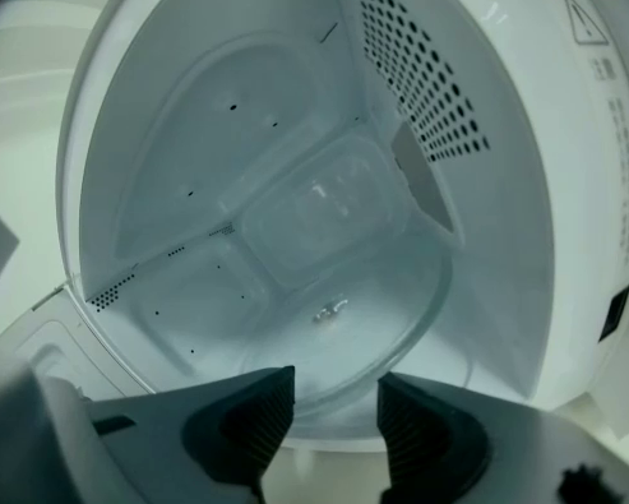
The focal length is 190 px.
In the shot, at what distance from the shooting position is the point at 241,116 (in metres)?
0.14

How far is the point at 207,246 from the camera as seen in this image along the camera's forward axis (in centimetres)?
29.6

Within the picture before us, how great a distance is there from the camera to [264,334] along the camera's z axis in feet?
0.88

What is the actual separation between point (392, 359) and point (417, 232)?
6.77 inches

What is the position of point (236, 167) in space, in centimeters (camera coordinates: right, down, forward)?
(-9.0, -9.7, 21.1)

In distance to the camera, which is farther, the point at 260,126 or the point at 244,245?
the point at 244,245

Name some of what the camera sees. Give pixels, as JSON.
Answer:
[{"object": "small drive hub", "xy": [328, 313]}, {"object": "clear glass turntable plate", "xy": [352, 329]}]

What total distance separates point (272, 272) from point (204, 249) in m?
0.13

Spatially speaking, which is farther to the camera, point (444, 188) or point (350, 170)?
point (350, 170)

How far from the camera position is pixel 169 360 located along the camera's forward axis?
0.17 m

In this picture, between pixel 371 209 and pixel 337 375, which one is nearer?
pixel 337 375

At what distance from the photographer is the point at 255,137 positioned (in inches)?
6.94

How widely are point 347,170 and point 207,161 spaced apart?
0.18 meters

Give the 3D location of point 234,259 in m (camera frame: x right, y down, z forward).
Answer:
(-0.143, 0.012, 0.335)

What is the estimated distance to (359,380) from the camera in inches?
4.43

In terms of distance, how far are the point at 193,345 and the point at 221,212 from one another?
0.627ft

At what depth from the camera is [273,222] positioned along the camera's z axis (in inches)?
13.08

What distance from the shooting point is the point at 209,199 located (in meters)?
0.23
